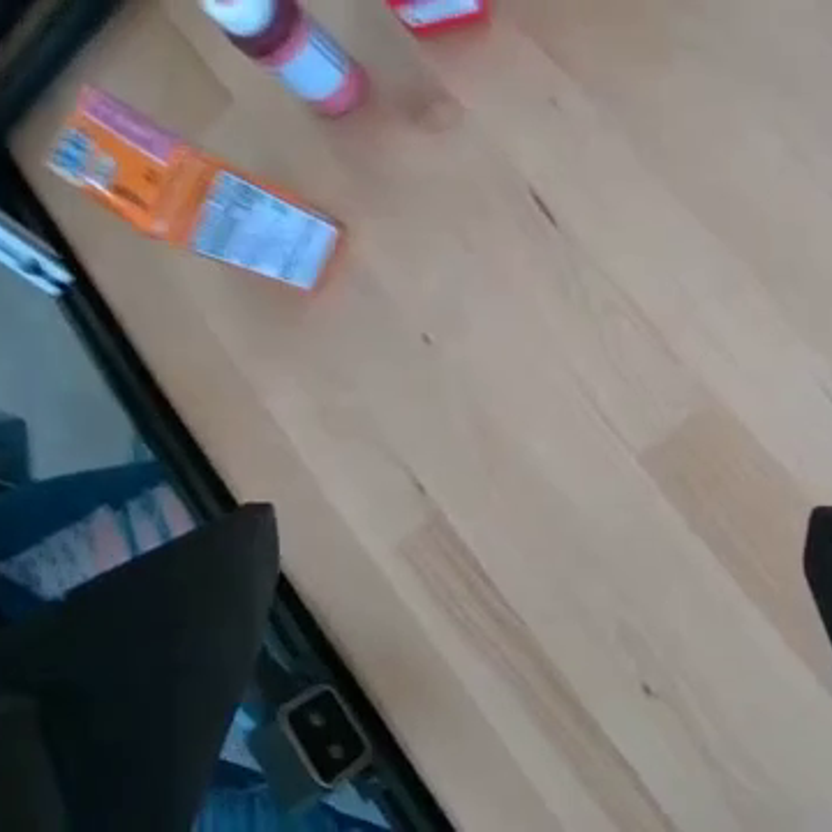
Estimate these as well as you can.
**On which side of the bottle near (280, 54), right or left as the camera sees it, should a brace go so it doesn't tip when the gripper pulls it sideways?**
right

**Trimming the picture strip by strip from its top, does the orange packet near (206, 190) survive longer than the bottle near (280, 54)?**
yes

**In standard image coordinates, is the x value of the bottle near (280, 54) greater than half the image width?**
no

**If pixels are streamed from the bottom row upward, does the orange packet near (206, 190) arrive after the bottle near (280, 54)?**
no

